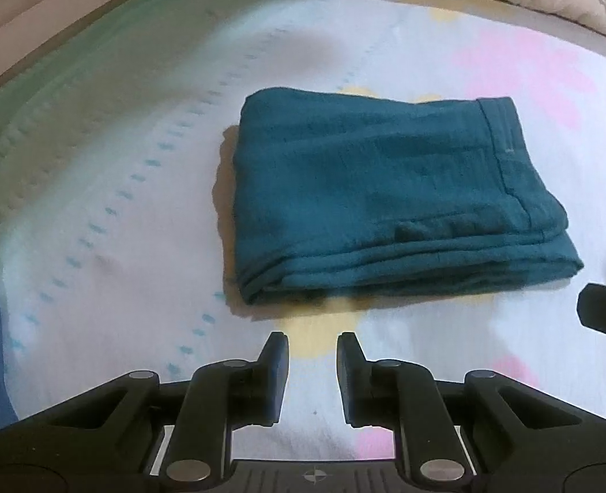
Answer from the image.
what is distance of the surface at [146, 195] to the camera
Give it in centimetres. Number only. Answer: 37.4
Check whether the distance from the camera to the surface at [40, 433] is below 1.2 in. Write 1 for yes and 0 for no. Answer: 0
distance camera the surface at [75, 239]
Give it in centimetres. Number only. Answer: 34.4
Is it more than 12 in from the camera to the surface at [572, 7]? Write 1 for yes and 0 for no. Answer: 1
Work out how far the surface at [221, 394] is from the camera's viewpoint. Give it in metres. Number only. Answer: 0.087
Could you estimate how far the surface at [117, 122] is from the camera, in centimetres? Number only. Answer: 45.0
